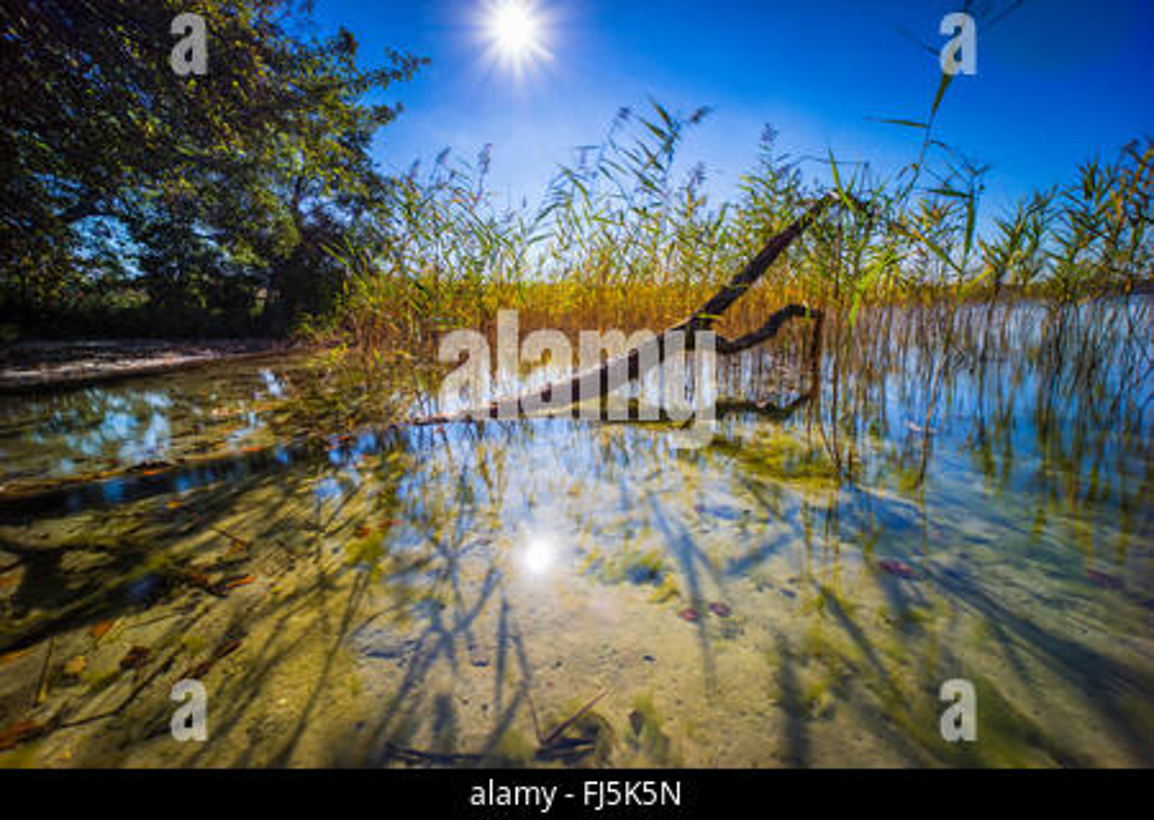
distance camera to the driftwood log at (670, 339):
2.11 metres
